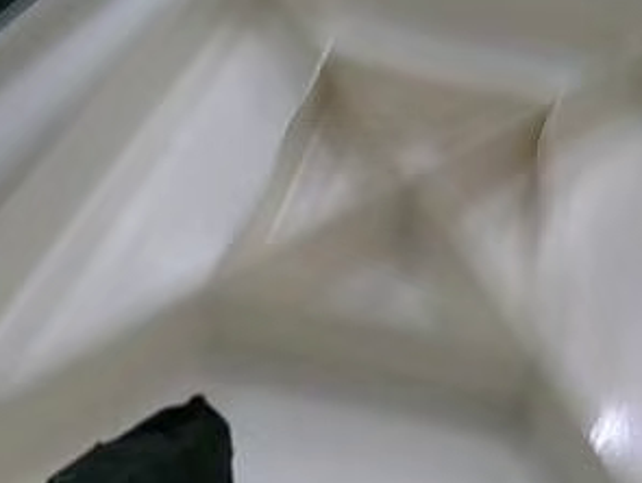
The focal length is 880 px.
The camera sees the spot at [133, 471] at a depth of 8.2 cm.
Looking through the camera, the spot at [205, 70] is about 33.9 cm away.
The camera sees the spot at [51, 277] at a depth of 24.8 cm.
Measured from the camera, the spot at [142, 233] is 26.7 cm away.
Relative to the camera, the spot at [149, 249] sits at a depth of 26.2 cm.
